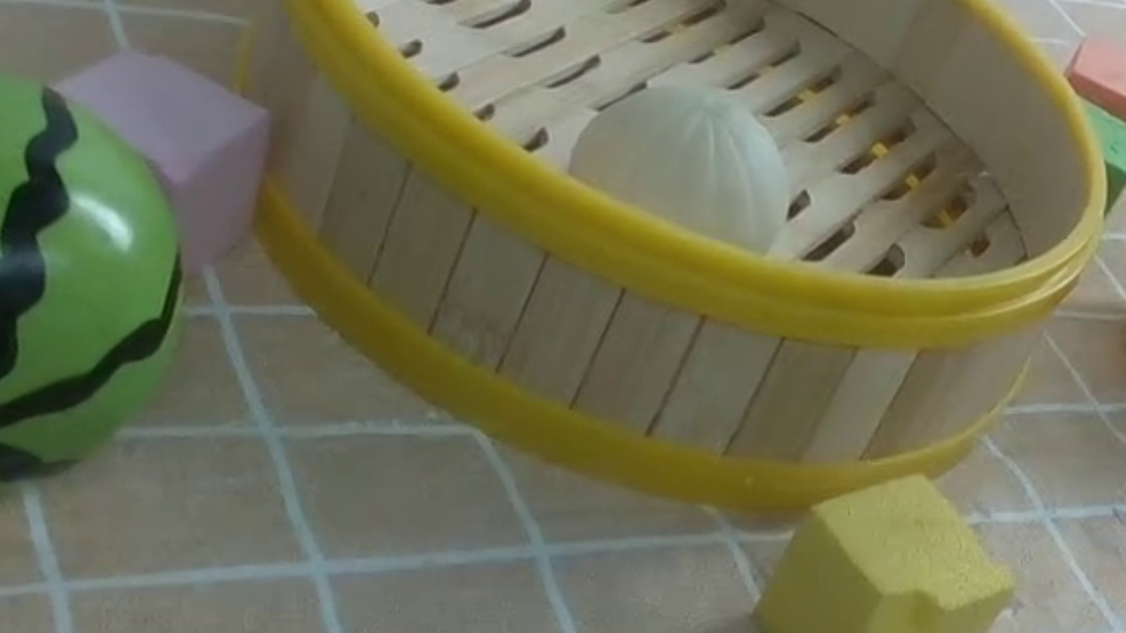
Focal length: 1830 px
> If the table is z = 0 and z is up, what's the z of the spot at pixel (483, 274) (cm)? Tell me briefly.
Its height is 3.5 centimetres.
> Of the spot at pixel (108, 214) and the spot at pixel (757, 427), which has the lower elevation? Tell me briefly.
The spot at pixel (757, 427) is lower.
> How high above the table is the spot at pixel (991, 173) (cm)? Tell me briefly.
It's 3.1 centimetres up.
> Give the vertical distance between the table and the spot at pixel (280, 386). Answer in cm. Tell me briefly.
It's 0.0 centimetres up.
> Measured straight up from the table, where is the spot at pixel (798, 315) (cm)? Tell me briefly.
Its height is 5.5 centimetres.
